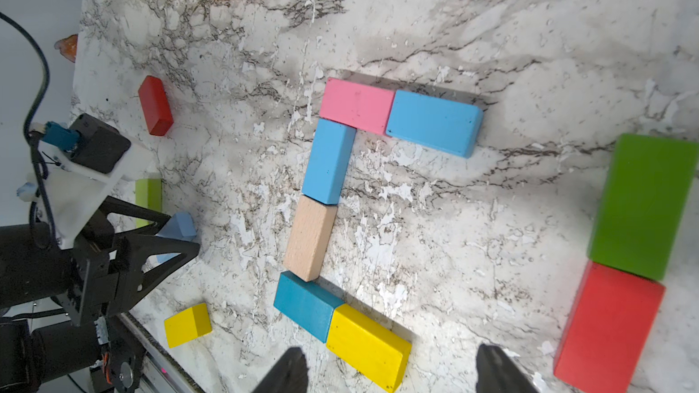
**Question:** Left/right offset of the green block at 642,207 with respect to the end effector in mm?
**Answer:** right by 119

**Question:** How far across, left or right, is the red block at 609,334 from the jaws in mm?
**Answer:** right by 108

**Question:** Report the green block at 642,207's offset above or below the gripper's aim line in the gripper's own frame. In mm, please.
**Answer:** up by 20

